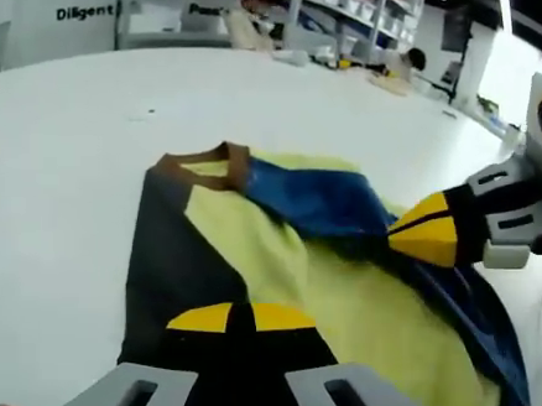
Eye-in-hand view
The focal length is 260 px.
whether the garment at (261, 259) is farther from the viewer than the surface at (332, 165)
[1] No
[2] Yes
1

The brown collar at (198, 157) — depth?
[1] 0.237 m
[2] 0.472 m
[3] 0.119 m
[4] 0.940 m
1

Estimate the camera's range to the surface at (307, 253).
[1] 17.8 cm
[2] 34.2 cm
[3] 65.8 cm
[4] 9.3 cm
1

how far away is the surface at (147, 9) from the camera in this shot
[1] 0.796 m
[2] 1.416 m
2

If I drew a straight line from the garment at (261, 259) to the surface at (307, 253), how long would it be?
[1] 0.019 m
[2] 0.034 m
2

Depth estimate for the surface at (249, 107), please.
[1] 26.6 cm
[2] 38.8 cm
2

